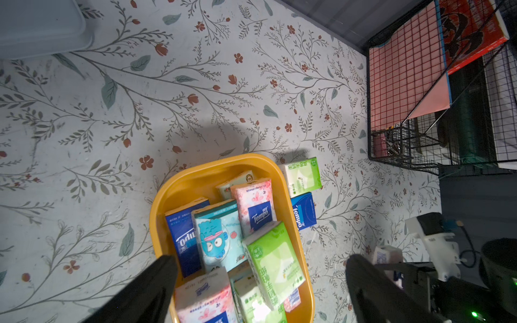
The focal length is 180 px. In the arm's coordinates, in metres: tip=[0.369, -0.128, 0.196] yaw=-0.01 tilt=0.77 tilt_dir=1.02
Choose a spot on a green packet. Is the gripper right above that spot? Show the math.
Green packet: pixel (268, 247)
Spot straight below the gripper: (210, 228)
Gap right in the image ≈ 0.057 m
Gap up in the image ≈ -0.019 m
Image right, in the arm's axes = (cos(yaw), sin(yaw)) = (cos(-0.01), sin(-0.01)) = (1.000, -0.010)
Image up, in the arm's axes = (-sin(yaw), cos(yaw)) = (0.010, 1.000)
Move = gap right × image right + gap up × image up = 0.057 × (1.000, -0.010) + (-0.019) × (0.010, 1.000) = (0.057, -0.020) m
Target = tip + move = (0.369, -0.128) + (0.057, -0.020) = (0.426, -0.148) m
Length of the move = √(0.057² + (-0.020)²) = 0.060 m
Lined up (within 0.02 m)? 0.060 ≥ 0.02, so no
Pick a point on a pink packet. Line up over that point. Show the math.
Pink packet: pixel (252, 194)
Spot straight below the gripper: (210, 228)
Gap right in the image ≈ 0.048 m
Gap up in the image ≈ 0.034 m
Image right, in the arm's axes = (cos(yaw), sin(yaw)) = (cos(-0.01), sin(-0.01)) = (1.000, -0.010)
Image up, in the arm's axes = (-sin(yaw), cos(yaw)) = (0.010, 1.000)
Move = gap right × image right + gap up × image up = 0.048 × (1.000, -0.010) + 0.034 × (0.010, 1.000) = (0.048, 0.034) m
Target = tip + move = (0.369, -0.128) + (0.048, 0.034) = (0.417, -0.094) m
Length of the move = √(0.048² + 0.034²) = 0.059 m
Lined up already (within 0.02 m)? 0.059 ≥ 0.02, so no
